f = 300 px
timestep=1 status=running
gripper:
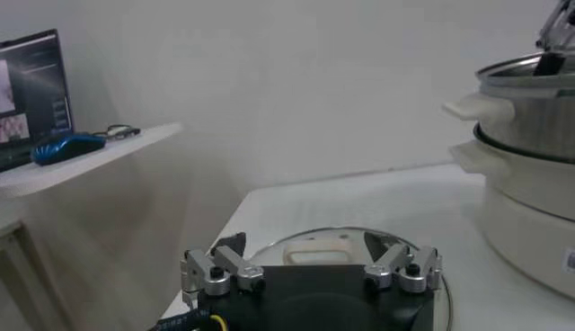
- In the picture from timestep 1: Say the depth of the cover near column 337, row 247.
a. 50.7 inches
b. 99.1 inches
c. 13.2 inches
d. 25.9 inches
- c
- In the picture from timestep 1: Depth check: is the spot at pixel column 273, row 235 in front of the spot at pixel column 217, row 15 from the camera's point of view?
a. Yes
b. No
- a
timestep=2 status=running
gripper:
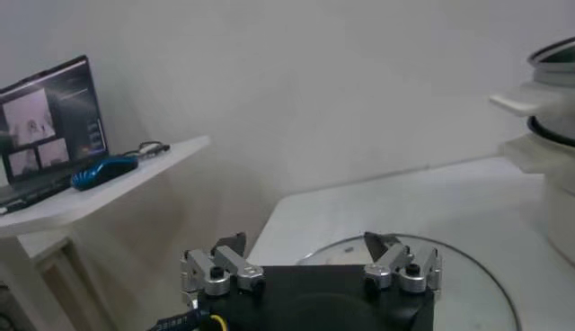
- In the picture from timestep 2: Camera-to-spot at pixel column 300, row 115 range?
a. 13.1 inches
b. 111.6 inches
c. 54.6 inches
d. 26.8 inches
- d
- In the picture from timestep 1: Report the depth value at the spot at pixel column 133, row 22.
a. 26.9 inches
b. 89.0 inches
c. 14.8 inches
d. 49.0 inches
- a
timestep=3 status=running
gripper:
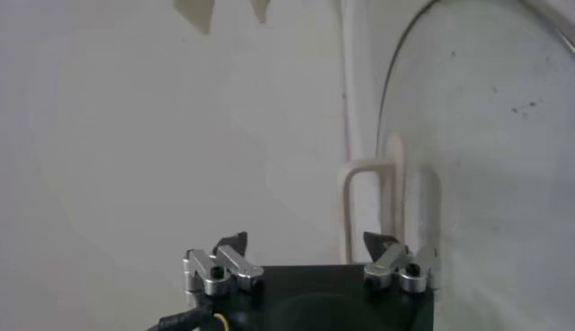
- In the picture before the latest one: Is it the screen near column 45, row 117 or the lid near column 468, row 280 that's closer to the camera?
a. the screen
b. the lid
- b
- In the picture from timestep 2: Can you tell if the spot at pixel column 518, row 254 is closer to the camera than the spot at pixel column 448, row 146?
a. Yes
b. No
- a
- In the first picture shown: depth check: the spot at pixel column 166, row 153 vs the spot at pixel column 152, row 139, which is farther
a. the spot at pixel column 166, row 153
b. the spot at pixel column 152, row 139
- a
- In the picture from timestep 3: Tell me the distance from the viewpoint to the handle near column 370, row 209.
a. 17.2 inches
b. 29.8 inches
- a
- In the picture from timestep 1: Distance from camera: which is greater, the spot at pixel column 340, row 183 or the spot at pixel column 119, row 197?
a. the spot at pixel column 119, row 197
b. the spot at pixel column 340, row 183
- a
